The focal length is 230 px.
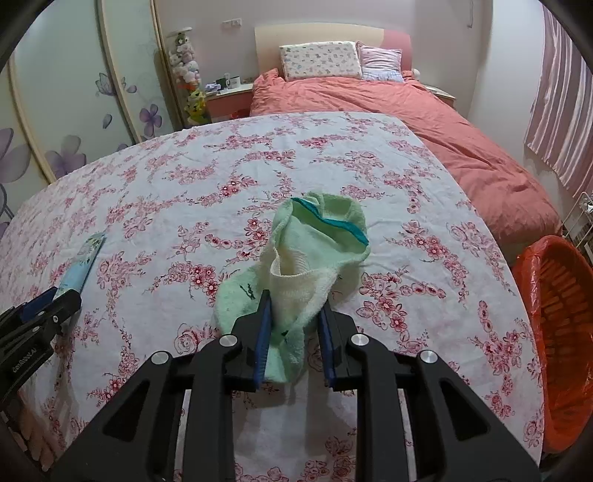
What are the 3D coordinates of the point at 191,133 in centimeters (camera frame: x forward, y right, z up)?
(30.2, -16.4, 16.9)

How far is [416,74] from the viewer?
1575 millimetres

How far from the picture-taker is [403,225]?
162 mm

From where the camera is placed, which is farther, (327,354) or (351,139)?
(351,139)

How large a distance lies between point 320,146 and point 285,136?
0.051 metres

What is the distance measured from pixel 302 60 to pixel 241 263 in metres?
1.933

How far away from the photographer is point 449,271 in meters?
0.133

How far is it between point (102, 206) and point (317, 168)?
26.5 centimetres

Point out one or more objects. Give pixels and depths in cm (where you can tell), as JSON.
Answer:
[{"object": "green sock", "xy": [297, 260], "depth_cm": 11.6}, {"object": "orange basket", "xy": [563, 315]}, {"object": "bed", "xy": [463, 148], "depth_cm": 76.5}]

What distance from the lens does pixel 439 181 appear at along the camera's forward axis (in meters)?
0.198

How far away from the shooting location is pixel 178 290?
0.447 ft

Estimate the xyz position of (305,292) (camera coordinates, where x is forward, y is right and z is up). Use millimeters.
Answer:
(102, 4, -23)

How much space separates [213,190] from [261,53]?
2.007 m

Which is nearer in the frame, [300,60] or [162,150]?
[162,150]

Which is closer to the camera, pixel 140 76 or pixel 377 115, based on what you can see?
pixel 377 115

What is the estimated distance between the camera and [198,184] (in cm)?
20.9

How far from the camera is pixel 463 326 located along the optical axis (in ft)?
0.354

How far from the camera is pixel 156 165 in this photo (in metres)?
0.248
